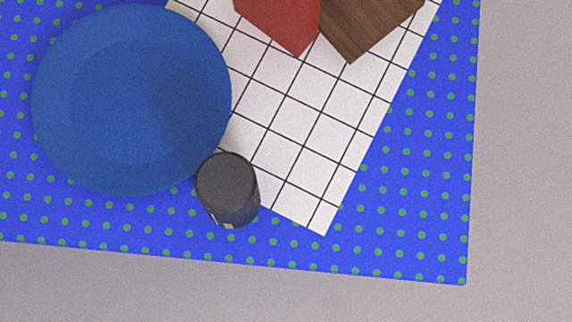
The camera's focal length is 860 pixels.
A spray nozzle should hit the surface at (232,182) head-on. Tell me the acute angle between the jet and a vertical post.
0°
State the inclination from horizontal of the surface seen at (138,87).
0°
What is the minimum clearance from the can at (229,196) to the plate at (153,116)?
0.019 m
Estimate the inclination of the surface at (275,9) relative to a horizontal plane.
90°
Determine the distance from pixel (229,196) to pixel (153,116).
0.196 m
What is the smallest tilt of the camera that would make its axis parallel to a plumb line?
13°
